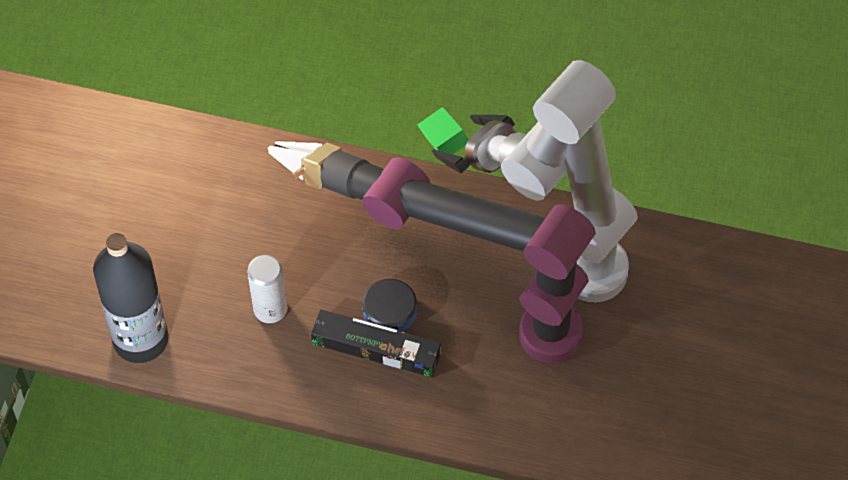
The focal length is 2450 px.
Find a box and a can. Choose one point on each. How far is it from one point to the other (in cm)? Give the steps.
Box: at (376, 343), depth ≈ 377.0 cm
Can: at (390, 304), depth ≈ 380.6 cm
Difference in the image plane ≈ 6.3 cm
Depth difference = 380.6 - 377.0 = 3.6 cm
Total distance = sqrt(difference in the image plane^2 + depth difference^2) = sqrt(6.3^2 + 3.6^2) = 7.3 cm
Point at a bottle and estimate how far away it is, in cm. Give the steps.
Position in the image: (130, 300)
Edges: (102, 304), (158, 290)
Apparent size = sqrt((158 - 102)^2 + (304 - 290)^2) = 58 px
Physical size ≈ 8.6 cm
Distance from the camera = focal length * physical size / apparent size = 2450 * 8.6 / 58 = 363.3 cm
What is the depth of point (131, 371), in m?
3.794
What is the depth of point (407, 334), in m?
3.777
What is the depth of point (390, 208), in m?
3.678
